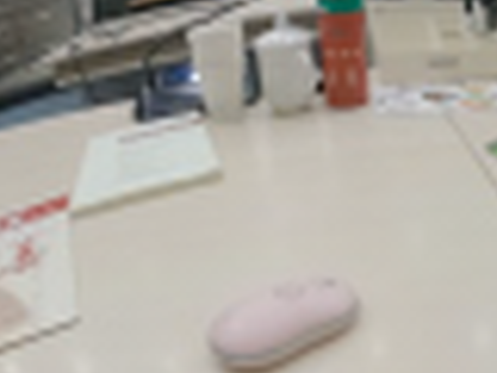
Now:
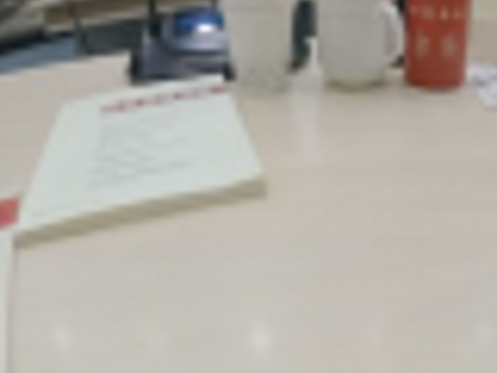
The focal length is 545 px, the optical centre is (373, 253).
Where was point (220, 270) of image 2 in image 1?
[193, 217]
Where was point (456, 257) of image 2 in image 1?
[326, 200]
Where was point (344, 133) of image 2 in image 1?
[277, 142]
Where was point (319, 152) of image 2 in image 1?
[259, 154]
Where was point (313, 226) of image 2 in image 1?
[247, 192]
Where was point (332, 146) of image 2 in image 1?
[267, 149]
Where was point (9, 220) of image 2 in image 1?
[64, 206]
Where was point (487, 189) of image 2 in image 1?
[358, 164]
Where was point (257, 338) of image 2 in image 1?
[209, 243]
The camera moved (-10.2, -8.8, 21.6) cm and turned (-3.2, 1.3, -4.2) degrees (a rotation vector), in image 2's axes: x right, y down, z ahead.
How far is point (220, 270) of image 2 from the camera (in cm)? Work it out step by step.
Match in image 1: (193, 217)
Lens distortion: too large to triangulate
Depth ≈ 29.8 cm
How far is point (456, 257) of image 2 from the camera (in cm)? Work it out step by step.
Match in image 1: (326, 200)
Lens distortion: small
Corrected for the turn = (326, 200) rotated by (3.2, -1.3, 4.2) degrees = (318, 165)
Shift in x = 318 - 456 = -138 px
Pixels from centre = 318 - 373 = -55 px
Depth = (focal length · move right - pixels from centre · move ahead) / shift = (545 · (-10.2) - (-55) · 21.6) / (-138) = (-5559 - (-1188)) / (-138) = -4371 / (-138) = 31.7 cm
